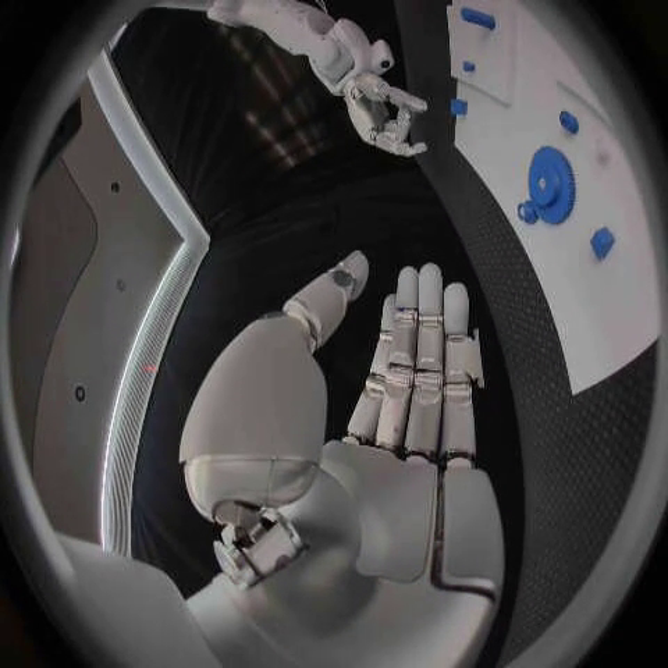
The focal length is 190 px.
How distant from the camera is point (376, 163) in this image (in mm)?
1058

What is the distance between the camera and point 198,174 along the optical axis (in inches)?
45.30

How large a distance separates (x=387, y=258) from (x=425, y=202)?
0.379 metres

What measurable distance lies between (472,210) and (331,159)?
115.5 centimetres

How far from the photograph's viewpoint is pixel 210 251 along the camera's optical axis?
1.559 m

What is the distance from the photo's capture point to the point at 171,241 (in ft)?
3.852

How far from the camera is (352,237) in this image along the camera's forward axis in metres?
0.908

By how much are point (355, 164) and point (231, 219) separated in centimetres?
118.9

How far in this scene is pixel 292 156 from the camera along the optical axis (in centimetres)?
110.2

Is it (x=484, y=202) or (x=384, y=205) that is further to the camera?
(x=384, y=205)

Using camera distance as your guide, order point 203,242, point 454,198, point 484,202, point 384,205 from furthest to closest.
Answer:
point 203,242
point 384,205
point 454,198
point 484,202

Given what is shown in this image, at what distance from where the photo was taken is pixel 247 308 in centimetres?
94.7

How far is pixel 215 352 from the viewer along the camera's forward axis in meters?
0.881

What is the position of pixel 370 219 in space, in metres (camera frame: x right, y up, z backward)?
(0.181, 0.490, -0.927)

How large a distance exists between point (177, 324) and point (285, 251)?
102.3 centimetres

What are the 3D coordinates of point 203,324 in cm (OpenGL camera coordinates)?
(-84.4, 4.9, -103.4)

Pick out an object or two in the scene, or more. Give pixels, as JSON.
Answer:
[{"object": "gear", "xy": [550, 185]}]

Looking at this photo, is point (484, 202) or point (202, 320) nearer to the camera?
point (484, 202)
